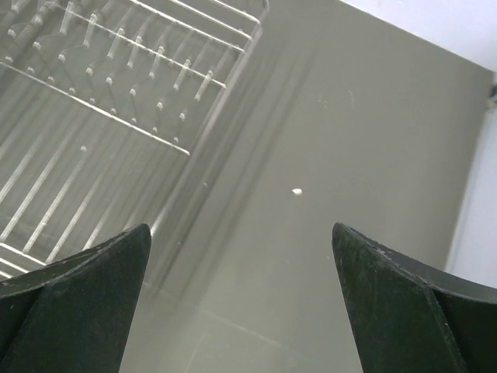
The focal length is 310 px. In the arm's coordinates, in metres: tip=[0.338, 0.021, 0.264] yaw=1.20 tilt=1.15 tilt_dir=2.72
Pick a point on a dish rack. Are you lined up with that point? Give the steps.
Dish rack: pixel (116, 85)
Spot straight below the gripper: (219, 256)
Error right in the image ≈ -0.151 m
Error up in the image ≈ 0.230 m
Image right, in the arm's axes = (cos(yaw), sin(yaw)) = (cos(1.20), sin(1.20)) = (0.362, 0.932)
Image up, in the arm's axes = (-sin(yaw), cos(yaw)) = (-0.932, 0.362)
Move = error right · image right + error up · image up = -0.151 · (0.362, 0.932) + 0.230 · (-0.932, 0.362) = (-0.269, -0.057) m
Goal = tip + move = (0.338, 0.021) + (-0.269, -0.057) = (0.069, -0.036) m
Distance to move = √((-0.269)² + (-0.057)²) = 0.275 m
Lined up (within 0.02 m)? 0.275 ≥ 0.02, so no
